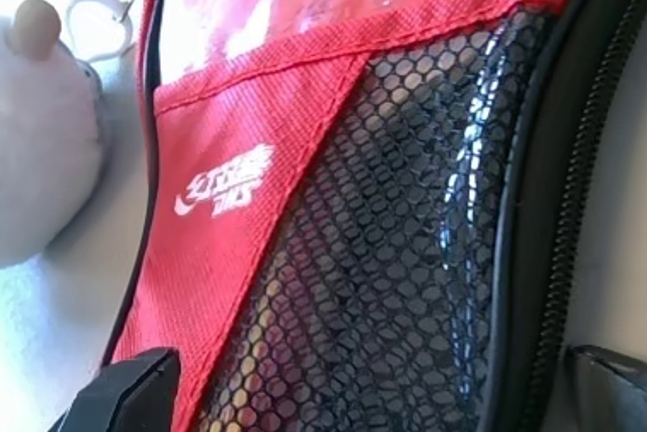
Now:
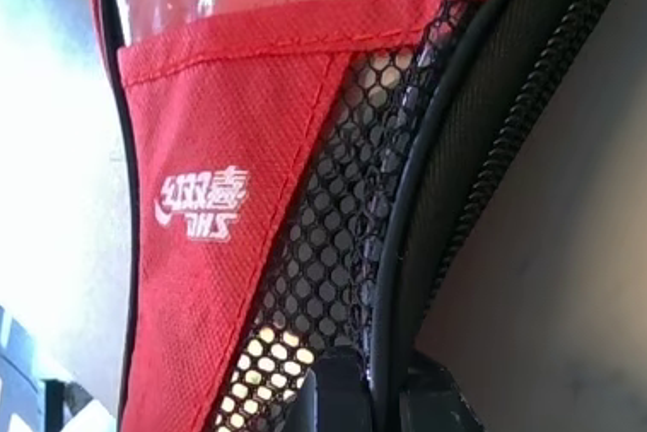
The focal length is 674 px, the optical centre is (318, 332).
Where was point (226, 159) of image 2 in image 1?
moved
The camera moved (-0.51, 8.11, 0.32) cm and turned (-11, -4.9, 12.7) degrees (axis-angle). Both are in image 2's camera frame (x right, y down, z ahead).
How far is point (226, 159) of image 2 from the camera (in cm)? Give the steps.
Same point in image 1: it moved, so can't triangulate
Depth by eye ≈ 14.8 cm
